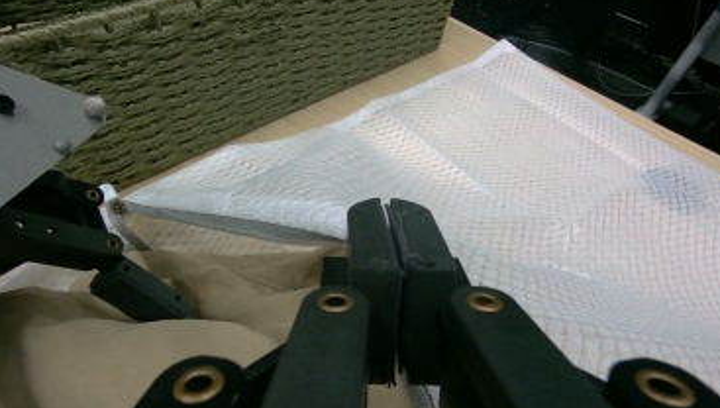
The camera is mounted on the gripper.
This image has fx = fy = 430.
Q1. How far away from the viewer does the surface at (x=546, y=232) sit in centimeters? Roughly is fine. Say it as you would aloud.
A1. thirty centimetres

Q2. what depth is the surface at (x=12, y=44) at
(in centimeters) Roughly is fine. Say it as you would aloud.
A2. twenty centimetres

Q3. How far away from the viewer does the surface at (x=695, y=320) sit in centimeters? Roughly is fine. Say it as you would aloud.
A3. twenty-seven centimetres

